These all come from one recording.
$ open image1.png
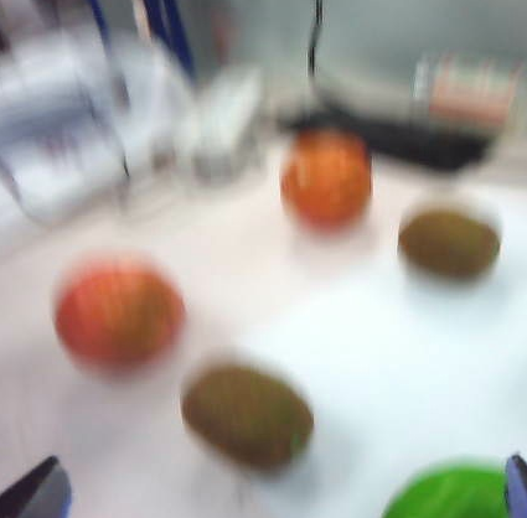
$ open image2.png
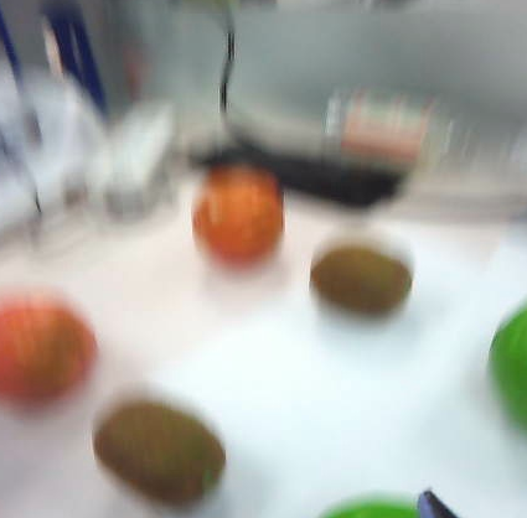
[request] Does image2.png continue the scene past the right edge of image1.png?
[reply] yes
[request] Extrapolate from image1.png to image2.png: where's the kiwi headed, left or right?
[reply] left
